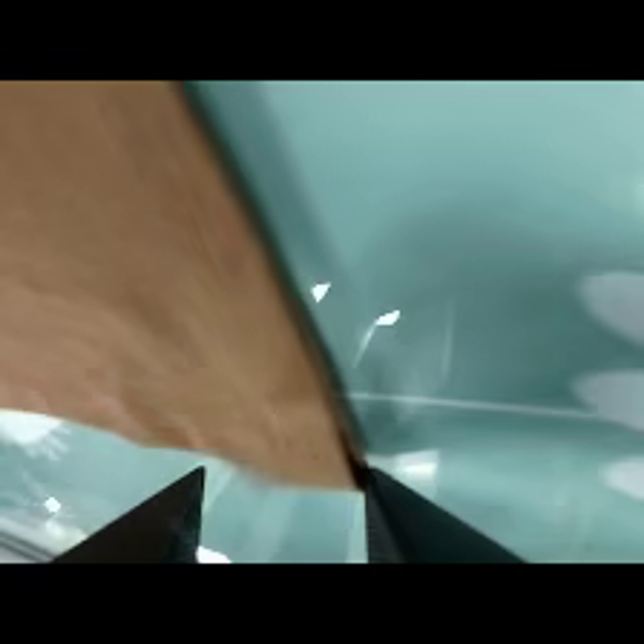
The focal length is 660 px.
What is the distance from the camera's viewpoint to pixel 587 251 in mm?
120

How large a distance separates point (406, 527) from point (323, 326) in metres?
0.05

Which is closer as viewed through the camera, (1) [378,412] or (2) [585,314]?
(2) [585,314]

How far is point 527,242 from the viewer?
0.408 feet

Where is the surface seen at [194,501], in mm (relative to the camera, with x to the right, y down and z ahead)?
(-23, 38, 173)

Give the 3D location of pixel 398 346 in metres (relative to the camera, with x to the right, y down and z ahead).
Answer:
(0.029, -0.003, 0.161)

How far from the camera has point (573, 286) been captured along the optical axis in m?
0.13

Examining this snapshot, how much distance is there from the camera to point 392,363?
0.547 ft

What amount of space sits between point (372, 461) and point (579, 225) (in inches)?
4.18

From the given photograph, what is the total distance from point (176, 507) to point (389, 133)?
0.10 meters

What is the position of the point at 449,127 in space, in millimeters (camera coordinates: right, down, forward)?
(30, -41, 116)

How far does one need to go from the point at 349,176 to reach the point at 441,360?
5.1 centimetres

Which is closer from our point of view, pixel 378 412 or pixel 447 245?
pixel 447 245

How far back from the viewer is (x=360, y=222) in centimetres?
14.0

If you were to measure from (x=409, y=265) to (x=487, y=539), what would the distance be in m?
0.06

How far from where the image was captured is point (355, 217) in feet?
0.46

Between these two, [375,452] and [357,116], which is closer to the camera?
[357,116]

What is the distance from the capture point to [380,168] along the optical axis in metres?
0.13

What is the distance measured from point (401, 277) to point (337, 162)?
0.03 m

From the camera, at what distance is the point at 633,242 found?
11.5 cm

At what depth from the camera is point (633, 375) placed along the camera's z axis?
13.3 cm
